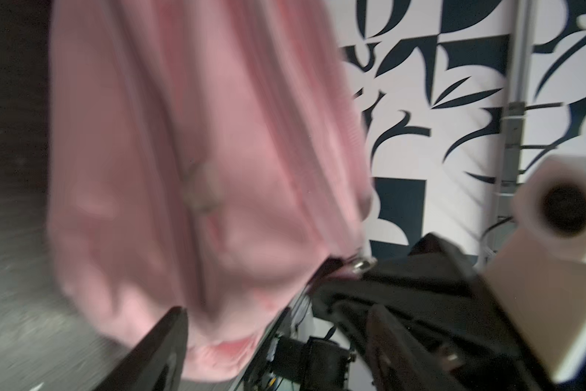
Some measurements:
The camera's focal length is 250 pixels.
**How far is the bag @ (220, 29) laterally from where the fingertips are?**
My estimate is 1.6cm left.

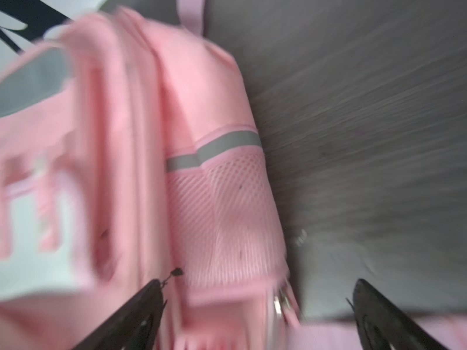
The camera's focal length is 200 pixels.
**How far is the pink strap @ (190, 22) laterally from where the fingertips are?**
My estimate is 6.5cm left.

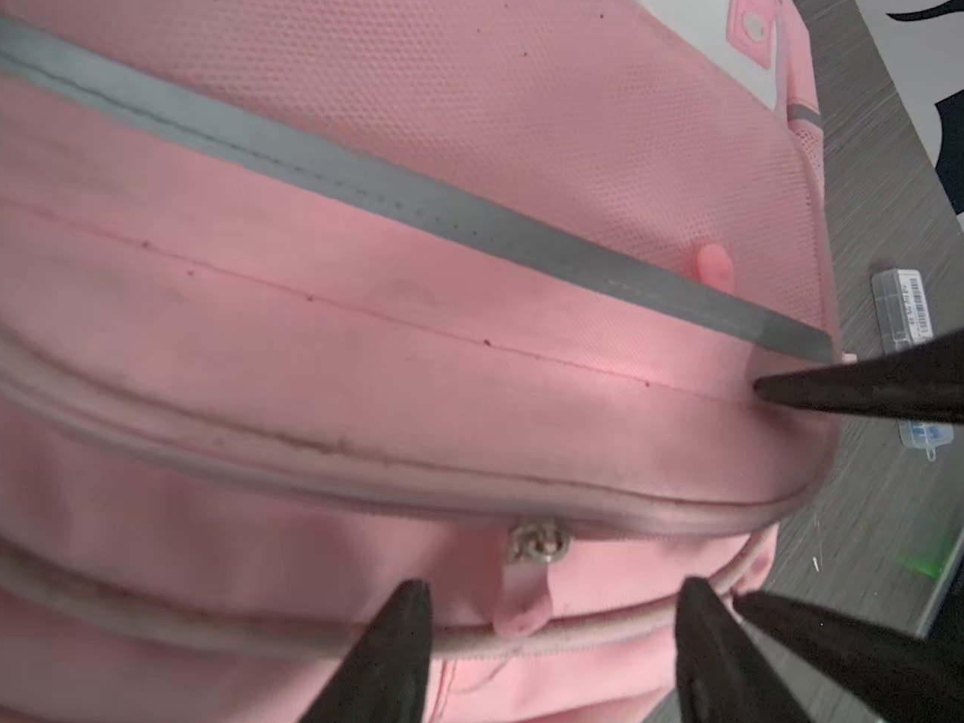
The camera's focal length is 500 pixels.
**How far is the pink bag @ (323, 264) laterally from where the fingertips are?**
My estimate is 3.9cm left.

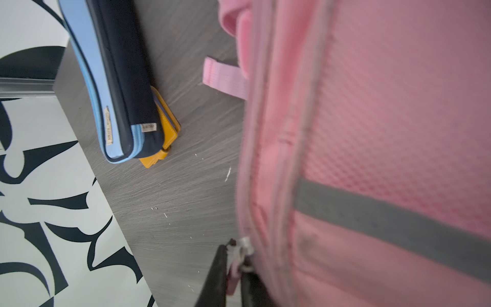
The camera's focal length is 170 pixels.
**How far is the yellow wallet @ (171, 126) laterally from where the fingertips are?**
My estimate is 8.5cm left.

